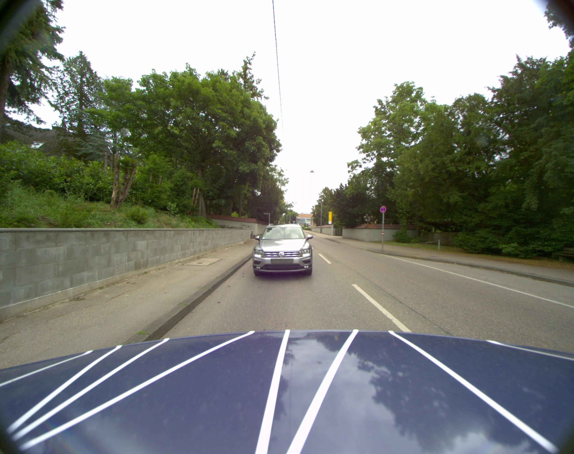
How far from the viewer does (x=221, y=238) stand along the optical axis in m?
11.8

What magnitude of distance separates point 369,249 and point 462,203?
20.5 ft

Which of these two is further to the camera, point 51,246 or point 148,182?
point 148,182

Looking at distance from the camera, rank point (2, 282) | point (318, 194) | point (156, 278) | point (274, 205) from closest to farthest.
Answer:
point (2, 282) < point (156, 278) < point (274, 205) < point (318, 194)

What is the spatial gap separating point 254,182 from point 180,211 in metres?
7.34

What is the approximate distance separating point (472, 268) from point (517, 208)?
18.9 ft

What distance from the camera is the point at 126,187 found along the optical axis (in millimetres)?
7762

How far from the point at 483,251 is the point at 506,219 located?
82.7 inches

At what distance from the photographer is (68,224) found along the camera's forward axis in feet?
15.3

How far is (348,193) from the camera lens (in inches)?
926

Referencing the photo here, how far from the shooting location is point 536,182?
31.0ft

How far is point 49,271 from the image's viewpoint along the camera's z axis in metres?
3.30

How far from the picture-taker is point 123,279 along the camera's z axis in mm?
4775

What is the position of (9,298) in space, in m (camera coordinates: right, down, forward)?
(-3.93, 0.98, 2.84)

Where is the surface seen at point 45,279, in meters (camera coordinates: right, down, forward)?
(-3.91, 0.81, 3.25)

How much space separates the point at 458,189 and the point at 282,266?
14905mm

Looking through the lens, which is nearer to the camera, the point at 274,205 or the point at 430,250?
the point at 430,250

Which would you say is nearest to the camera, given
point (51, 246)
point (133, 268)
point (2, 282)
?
point (2, 282)

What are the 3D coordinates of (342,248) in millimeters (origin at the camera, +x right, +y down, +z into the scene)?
(4168, 1509, 15527)

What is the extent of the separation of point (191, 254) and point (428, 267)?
32.8ft

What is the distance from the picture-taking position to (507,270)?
821 centimetres

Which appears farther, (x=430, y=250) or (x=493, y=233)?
(x=430, y=250)

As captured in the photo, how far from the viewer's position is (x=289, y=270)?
5741mm
